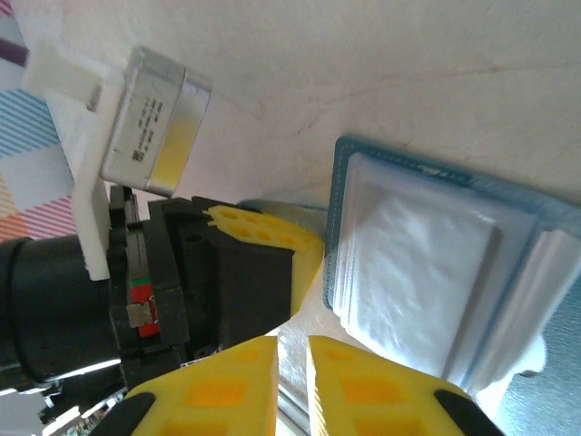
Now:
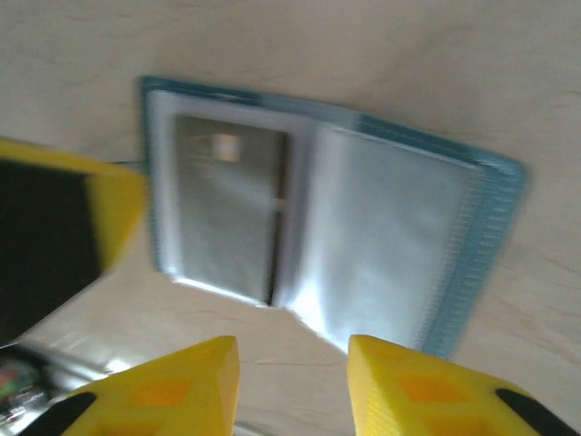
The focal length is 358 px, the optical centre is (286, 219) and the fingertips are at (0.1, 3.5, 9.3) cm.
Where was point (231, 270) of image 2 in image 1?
[399, 335]
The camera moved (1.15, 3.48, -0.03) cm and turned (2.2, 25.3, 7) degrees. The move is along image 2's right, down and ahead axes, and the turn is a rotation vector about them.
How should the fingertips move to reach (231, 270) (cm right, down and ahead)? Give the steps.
Same point in image 1: (399, 335)
Lens distortion: small
With the camera's turn undone = (399, 335) rotated by (-2.2, -25.3, -7) degrees = (251, 340)
Parallax in y = 340 - 270 = 70 px
Pixels from centre = 340 - 219 = 121 px
Depth = (focal length · move down - pixels from centre · move ahead) / parallax = (358 · 3.48 - 121 · (-0.03)) / 70 = (1245.84 - (-3.63)) / 70 = 1249.47 / 70 = 17.8 cm
Right of the camera = (x - centre x) · depth / focal length = (231 - 286) · 17.8 / 358 = -2.7 cm
Down from the camera = (y - centre y) · depth / focal length = (270 - 219) · 17.8 / 358 = 2.5 cm
Offset = (right, down, depth) - fingertips = (-2.7, 2.5, 17.8) - (0.1, 3.5, 9.3) = (-2.8, -1.0, 8.5) cm
Between the fingers? no
